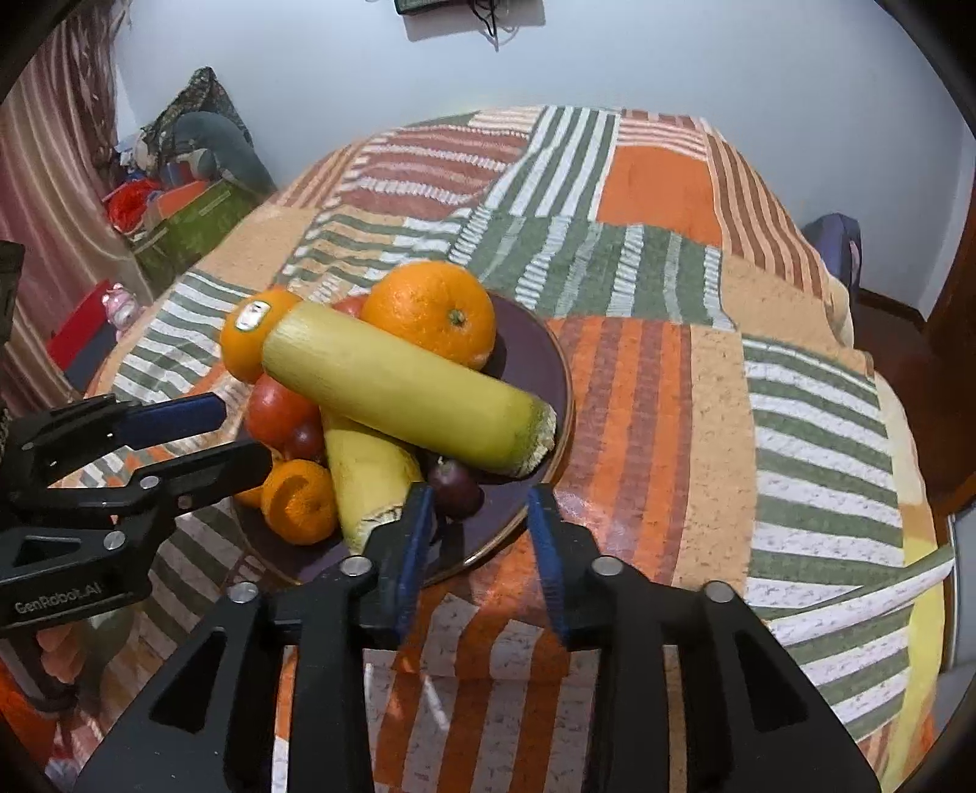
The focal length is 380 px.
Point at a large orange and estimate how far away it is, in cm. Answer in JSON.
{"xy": [432, 304], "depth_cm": 16.2}
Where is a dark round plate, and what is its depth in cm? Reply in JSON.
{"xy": [526, 359], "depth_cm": 18.8}
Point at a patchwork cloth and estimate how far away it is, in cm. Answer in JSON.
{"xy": [740, 447], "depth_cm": 14.5}
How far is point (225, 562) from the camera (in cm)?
15.3
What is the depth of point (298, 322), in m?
0.13
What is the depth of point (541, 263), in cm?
26.2
